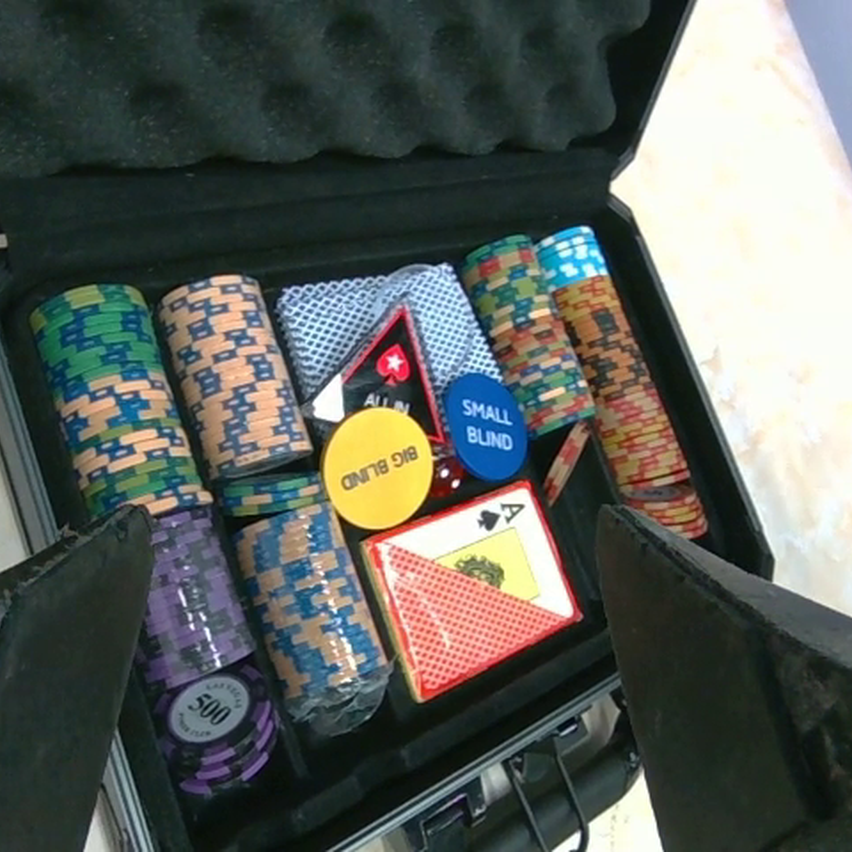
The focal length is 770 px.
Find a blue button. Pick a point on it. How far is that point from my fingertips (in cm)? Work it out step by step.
Where the fingertips would meet: pixel (373, 526), depth: about 14.9 cm
Blue button: pixel (483, 416), depth: about 33.6 cm
Ahead = object depth - fingertip depth = 33.6 - 14.9 = 18.7 cm
Right of the fingertips: about 4.8 cm
Down from the fingertips: about -2.4 cm
Total distance = sqrt(ahead^2 + right^2 + down^2) = sqrt(18.7^2 + 4.8^2 + (-2.4)^2) = 19.5 cm
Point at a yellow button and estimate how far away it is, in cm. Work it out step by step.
Position in the image: (378, 457)
Edges: (377, 409), (377, 528)
Size in the image = 528 - 409 = 119 px
Physical size: about 4.6 cm
Depth = focal length * physical size / size in the image = 770 * 4.6 / 119 = 29.8 cm
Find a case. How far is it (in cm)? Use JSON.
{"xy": [457, 142], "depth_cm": 33.7}
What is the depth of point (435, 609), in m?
0.302
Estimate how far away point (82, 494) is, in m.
0.243
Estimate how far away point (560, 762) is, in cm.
31.1
